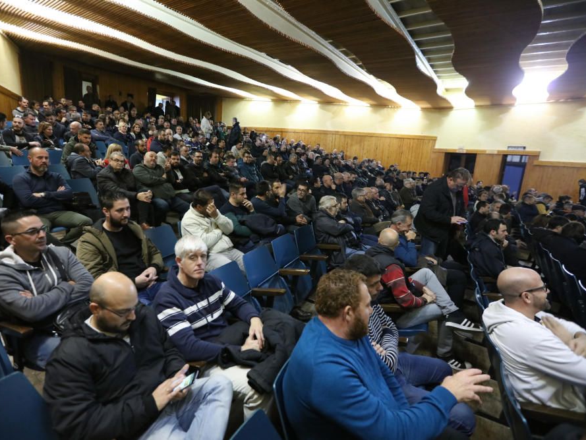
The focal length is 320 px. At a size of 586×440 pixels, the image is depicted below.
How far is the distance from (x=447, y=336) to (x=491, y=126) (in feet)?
44.9

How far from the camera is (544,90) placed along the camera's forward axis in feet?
38.6

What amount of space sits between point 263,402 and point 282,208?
2.79 metres

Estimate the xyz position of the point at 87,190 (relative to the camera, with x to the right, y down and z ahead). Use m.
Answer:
(-2.46, -0.35, 3.70)

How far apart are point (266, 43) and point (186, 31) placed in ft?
6.57

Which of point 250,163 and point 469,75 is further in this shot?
point 469,75

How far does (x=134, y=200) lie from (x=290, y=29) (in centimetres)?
602

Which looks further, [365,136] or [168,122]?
[365,136]

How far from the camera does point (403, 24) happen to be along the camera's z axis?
7.99m

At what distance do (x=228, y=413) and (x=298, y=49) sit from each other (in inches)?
333

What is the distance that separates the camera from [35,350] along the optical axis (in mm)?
1587

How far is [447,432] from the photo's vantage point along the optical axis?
143 cm

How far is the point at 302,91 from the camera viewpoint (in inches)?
558

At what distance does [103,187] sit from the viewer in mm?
3550

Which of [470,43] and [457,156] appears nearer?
[470,43]

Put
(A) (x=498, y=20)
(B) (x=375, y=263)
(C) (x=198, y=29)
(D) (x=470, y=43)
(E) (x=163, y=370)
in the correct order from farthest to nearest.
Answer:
(C) (x=198, y=29) → (D) (x=470, y=43) → (A) (x=498, y=20) → (B) (x=375, y=263) → (E) (x=163, y=370)

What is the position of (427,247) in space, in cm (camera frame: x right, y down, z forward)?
(172, 35, 415)

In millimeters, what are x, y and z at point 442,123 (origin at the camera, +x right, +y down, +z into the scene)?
(6744, -4357, 14602)

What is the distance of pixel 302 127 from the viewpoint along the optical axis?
698 inches

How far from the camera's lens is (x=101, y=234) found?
2237mm

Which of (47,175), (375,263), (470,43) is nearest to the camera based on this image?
(375,263)

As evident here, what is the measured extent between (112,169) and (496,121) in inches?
576

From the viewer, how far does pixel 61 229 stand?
2.94m
